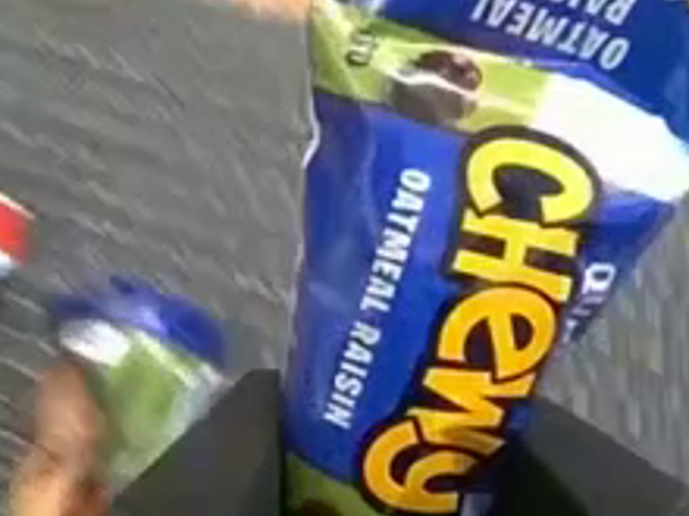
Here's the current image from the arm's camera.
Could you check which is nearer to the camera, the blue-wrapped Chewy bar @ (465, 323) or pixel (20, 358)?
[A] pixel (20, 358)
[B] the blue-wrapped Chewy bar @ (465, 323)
B
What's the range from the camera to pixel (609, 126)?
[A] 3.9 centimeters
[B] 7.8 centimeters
B
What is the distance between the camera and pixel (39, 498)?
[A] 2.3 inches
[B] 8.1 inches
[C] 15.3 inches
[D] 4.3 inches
B
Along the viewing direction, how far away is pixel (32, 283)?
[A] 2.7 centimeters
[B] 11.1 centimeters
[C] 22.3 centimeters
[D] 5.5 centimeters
C
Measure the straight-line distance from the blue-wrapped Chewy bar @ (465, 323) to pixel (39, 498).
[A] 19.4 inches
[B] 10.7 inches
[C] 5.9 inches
C
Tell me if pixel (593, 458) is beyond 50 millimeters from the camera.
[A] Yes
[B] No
A
